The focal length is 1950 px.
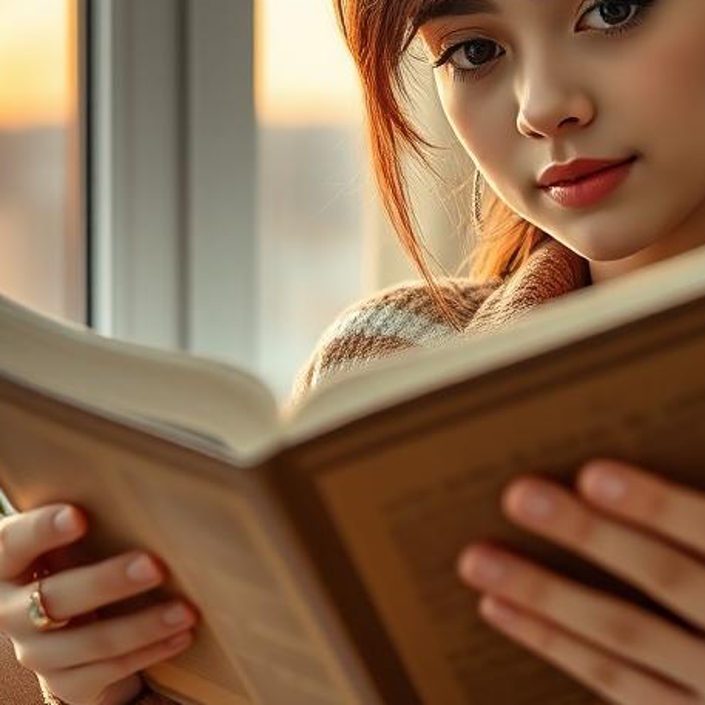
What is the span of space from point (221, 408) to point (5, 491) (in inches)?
11.4

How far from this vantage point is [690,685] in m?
0.73

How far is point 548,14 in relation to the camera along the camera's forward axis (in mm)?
1140

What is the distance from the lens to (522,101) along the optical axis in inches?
44.9

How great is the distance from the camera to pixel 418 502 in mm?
700

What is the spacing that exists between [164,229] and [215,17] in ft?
0.78

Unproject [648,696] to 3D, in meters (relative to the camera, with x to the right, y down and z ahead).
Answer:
(0.11, 0.13, 0.74)

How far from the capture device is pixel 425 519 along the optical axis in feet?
2.32

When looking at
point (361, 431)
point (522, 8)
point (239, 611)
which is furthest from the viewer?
point (522, 8)

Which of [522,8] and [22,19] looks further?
[22,19]

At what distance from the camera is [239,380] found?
730 mm

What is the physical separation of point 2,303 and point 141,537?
4.8 inches

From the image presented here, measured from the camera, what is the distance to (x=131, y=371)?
78cm

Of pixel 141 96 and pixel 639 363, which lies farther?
pixel 141 96

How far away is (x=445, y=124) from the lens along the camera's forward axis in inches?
80.1

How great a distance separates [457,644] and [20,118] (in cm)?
150

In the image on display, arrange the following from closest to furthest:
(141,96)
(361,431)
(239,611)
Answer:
(361,431), (239,611), (141,96)

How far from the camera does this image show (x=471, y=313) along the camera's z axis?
53.6 inches

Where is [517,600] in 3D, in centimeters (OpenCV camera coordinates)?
(6, 9, 72)

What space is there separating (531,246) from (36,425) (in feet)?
2.17

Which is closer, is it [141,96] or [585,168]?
[585,168]

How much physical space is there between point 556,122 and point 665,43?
0.27 feet

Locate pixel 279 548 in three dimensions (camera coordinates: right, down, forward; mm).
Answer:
(-26, 72, 711)
